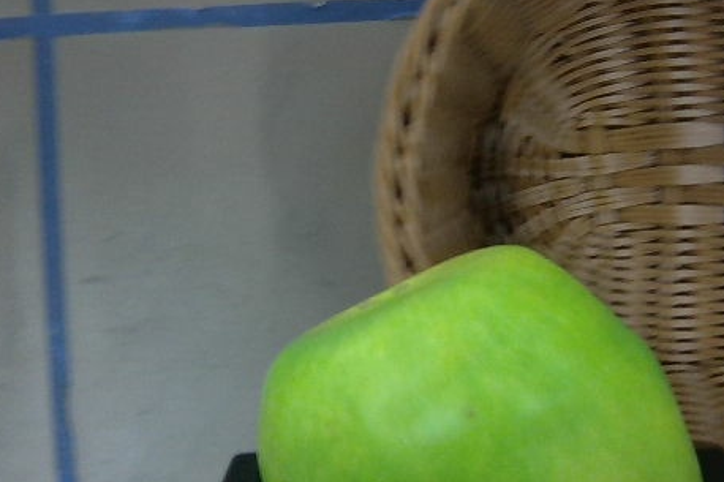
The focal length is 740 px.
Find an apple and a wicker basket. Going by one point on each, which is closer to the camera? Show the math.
Apple: at (473, 430), depth ≈ 13.1 cm
Wicker basket: at (659, 86), depth ≈ 32.2 cm
Depths: 13.1 < 32.2
Answer: apple
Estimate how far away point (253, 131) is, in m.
0.338
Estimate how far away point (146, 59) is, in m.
0.337
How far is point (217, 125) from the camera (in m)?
0.338
